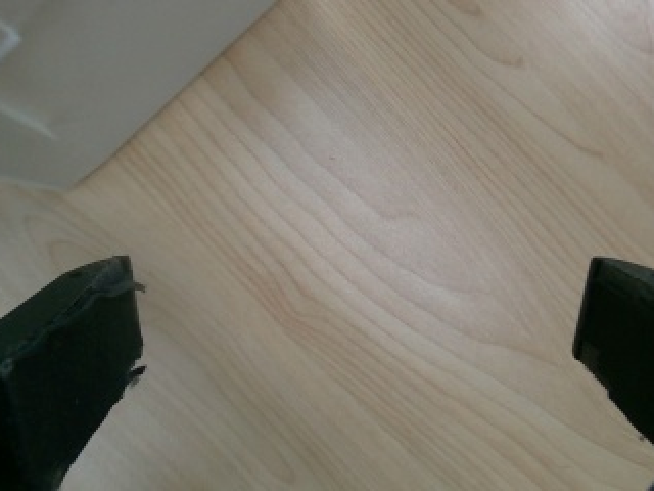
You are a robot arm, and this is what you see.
The z-distance from the camera to the surface at 495,387 is 22.3 cm.
The z-distance from the camera to the surface at 315,295 is 20.8 cm.
The real-world distance between the surface at 366,58 and the surface at 364,256 is approximately 9.5 cm.
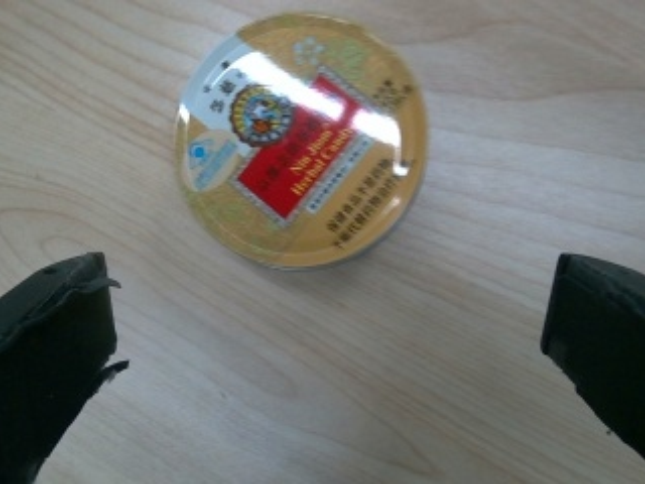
The z-distance from the camera to the surface at 81,206 is 14.7 cm.
The z-distance from the camera to the surface at 91,71 is 14.7 cm.
The real-world distance between the surface at 553,178 and the surface at 321,91 is approximately 7.4 cm.
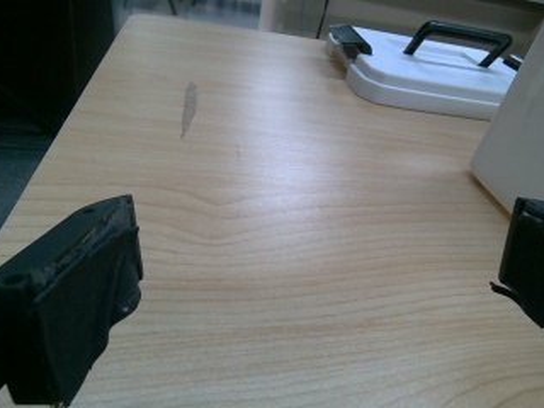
The z-distance from the camera to the surface at 209,73 is 39.5 cm.
The z-distance from the camera to the surface at 347,291 is 19.0 cm.
The real-world distance between the surface at 385,208 and the surface at 347,291 is approximately 8.7 cm.
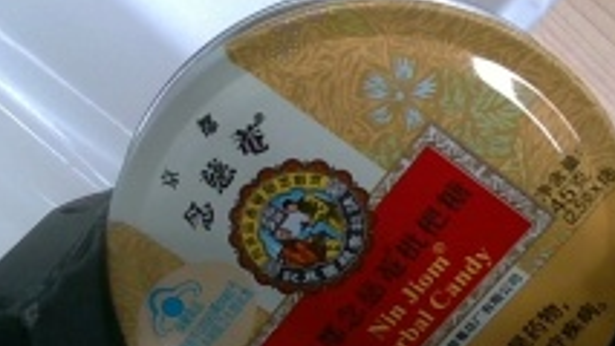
The z-distance from the camera to the surface at 463,157 is 7.1 cm.
The z-distance from the camera to the surface at 581,105 is 7.0 cm.
The real-world distance between the surface at 463,157 and the surface at 581,105 is approximately 1.4 cm.
